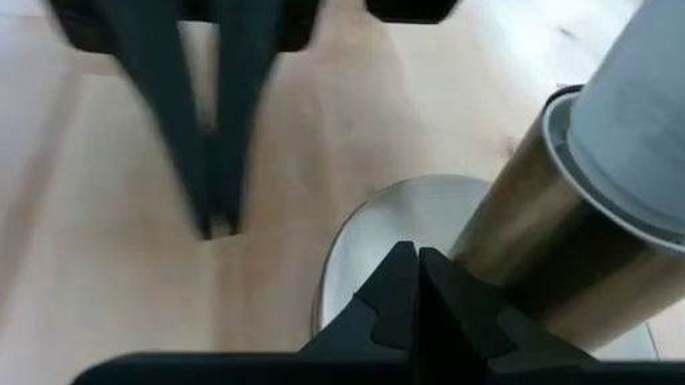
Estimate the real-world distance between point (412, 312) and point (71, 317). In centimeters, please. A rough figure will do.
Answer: 9 cm.
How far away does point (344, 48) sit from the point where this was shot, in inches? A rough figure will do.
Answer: 8 in.
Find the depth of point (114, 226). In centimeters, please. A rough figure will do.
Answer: 13 cm.
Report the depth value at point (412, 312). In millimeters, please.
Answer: 70 mm.
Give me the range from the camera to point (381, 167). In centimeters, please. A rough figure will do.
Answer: 17 cm.
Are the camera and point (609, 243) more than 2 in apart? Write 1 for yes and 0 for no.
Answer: 1
